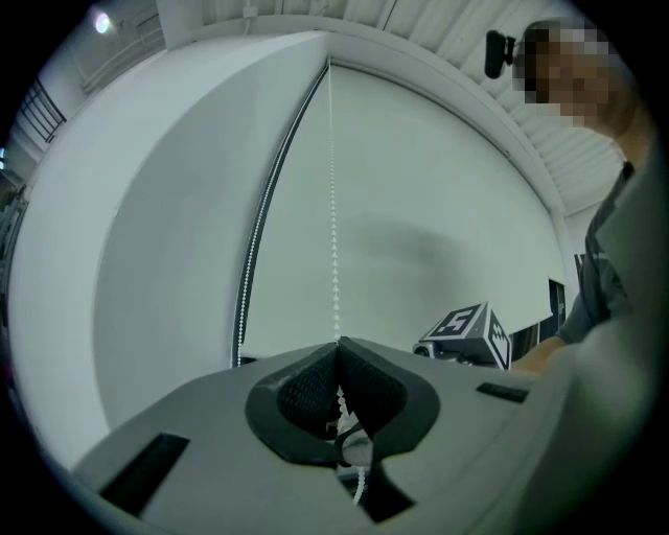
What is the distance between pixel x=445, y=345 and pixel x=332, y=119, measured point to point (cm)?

56.9cm.

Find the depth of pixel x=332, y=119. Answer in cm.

35.8cm.

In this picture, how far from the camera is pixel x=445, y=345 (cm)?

13.8cm.

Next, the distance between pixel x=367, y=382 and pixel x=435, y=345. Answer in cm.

12.3cm.

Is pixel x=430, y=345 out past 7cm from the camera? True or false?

True.

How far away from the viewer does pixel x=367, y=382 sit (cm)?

7.3cm.

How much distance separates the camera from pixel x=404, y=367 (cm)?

6.3cm.

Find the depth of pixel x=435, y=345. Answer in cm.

14.8cm.

